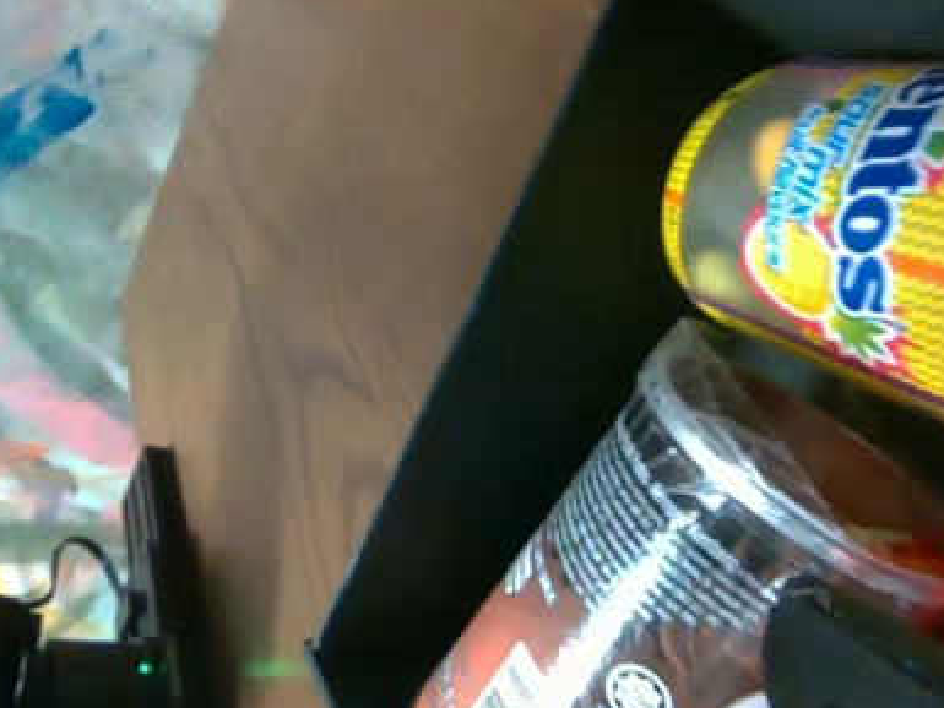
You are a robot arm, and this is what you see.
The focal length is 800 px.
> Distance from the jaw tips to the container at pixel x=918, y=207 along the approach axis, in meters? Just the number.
0.040
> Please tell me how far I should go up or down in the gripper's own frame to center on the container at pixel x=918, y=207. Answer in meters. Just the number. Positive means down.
-0.043
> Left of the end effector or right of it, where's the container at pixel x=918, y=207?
right
